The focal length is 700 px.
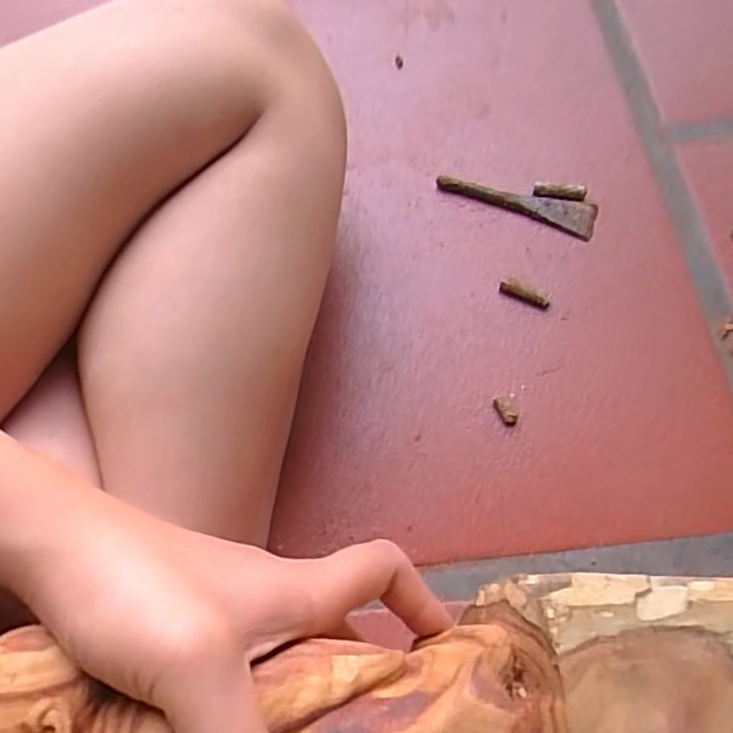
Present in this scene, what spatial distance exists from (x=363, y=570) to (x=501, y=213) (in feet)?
0.91

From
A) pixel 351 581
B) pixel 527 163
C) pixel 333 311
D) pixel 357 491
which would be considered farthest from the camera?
pixel 527 163

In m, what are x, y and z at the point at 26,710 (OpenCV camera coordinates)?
(-0.089, 0.090, 0.182)

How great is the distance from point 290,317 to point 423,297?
0.12 m

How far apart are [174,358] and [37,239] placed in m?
0.07

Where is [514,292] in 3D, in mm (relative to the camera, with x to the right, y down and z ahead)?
(86, -43, 406)

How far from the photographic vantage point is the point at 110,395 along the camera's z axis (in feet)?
0.91

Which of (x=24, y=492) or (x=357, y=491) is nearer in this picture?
(x=24, y=492)

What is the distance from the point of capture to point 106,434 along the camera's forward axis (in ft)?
0.92

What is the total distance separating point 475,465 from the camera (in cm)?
36.2

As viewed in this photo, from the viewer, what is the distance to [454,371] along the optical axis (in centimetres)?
38.5

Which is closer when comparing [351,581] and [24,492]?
[24,492]

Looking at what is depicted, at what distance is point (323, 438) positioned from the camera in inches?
14.68

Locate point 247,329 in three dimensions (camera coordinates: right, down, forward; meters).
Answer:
(-0.049, -0.015, 0.290)

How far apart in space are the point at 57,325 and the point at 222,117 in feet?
0.37

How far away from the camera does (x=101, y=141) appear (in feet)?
0.92

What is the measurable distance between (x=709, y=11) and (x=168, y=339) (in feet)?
1.65

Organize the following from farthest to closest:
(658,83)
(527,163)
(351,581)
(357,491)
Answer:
1. (658,83)
2. (527,163)
3. (357,491)
4. (351,581)

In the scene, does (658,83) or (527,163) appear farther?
(658,83)

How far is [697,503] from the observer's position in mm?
353

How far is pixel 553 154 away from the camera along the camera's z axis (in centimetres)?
46.0

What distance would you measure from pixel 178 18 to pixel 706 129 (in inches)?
14.69

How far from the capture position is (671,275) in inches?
16.26
